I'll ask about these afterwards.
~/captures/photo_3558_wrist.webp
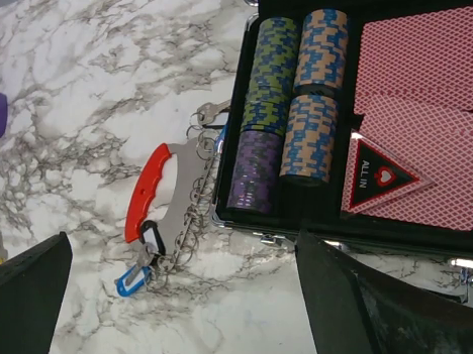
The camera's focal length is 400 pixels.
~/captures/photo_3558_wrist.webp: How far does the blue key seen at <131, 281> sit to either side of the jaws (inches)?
2.5 inches left
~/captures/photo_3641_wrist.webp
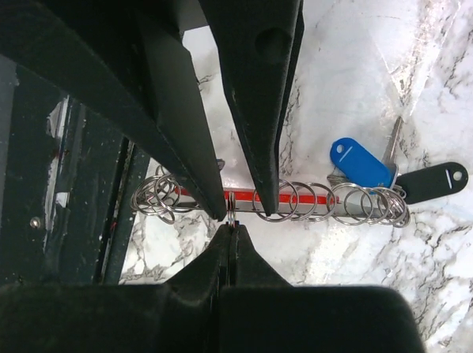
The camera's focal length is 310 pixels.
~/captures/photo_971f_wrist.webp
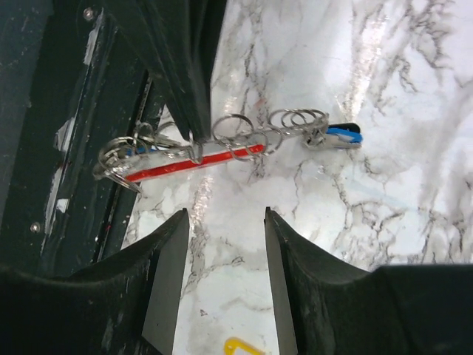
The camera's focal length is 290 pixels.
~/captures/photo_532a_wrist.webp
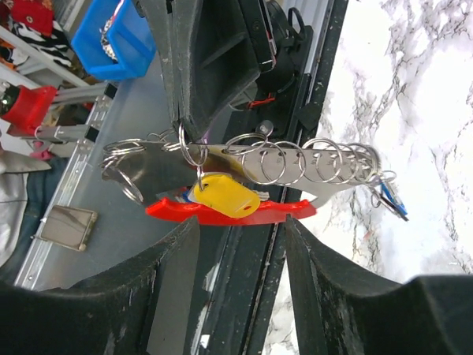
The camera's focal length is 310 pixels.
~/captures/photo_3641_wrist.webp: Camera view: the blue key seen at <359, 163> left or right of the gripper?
right
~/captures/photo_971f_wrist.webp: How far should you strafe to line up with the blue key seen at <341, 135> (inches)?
3.9 inches right
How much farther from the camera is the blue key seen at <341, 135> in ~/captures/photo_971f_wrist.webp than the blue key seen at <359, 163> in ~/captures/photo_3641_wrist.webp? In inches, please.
2.1 inches
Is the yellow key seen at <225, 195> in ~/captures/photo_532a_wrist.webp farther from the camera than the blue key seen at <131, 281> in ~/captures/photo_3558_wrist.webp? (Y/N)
N
